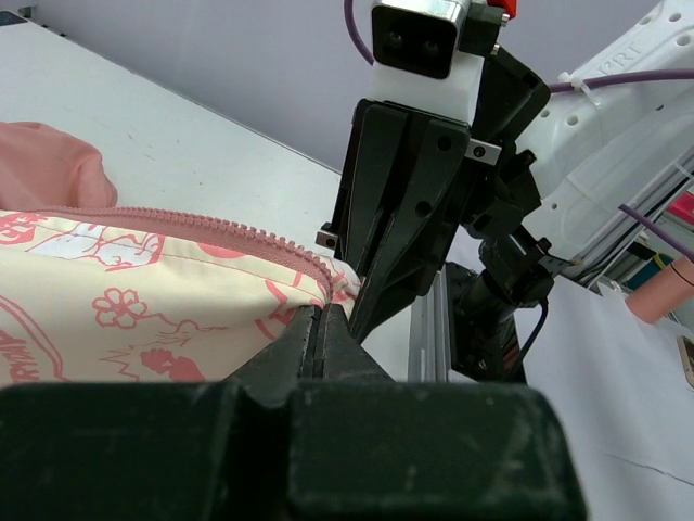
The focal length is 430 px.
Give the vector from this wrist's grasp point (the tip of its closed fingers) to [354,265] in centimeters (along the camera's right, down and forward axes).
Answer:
(1.3, -1.6, 5.5)

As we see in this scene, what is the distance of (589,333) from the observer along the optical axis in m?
0.676

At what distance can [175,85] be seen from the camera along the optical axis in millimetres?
714

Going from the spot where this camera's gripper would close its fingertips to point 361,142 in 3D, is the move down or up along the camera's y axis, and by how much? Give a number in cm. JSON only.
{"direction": "up", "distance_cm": 7.8}

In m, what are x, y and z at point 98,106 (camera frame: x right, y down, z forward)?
(-0.313, -0.205, 0.547)

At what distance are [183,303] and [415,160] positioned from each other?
0.434ft

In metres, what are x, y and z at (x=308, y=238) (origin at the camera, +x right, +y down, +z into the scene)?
(-0.038, -0.033, 0.539)

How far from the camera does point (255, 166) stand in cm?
60.6

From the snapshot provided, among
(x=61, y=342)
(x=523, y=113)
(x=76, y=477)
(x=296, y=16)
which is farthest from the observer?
(x=296, y=16)

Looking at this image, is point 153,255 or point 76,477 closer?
point 76,477

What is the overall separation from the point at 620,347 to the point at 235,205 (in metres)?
0.644

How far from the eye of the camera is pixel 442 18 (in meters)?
0.183

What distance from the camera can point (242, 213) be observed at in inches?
20.42

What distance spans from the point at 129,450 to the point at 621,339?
84.8 centimetres

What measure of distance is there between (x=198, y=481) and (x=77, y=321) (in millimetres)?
122

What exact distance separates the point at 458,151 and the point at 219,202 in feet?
1.216

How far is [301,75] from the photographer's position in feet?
2.234

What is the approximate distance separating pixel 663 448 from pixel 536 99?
52.7 centimetres

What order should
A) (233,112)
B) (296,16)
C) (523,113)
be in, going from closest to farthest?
(523,113) → (296,16) → (233,112)

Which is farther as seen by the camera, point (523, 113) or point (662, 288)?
point (662, 288)

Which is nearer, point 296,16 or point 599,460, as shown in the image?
point 599,460

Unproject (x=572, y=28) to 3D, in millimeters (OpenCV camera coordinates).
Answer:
(325, -328, 587)

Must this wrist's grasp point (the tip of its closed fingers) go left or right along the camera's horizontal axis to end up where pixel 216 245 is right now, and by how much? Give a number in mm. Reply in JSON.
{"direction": "left", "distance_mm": 35}

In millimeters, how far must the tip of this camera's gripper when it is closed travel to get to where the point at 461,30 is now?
141

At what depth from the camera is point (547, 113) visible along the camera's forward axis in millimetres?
332

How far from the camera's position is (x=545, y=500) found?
0.029 m

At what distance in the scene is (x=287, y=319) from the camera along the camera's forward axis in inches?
5.39
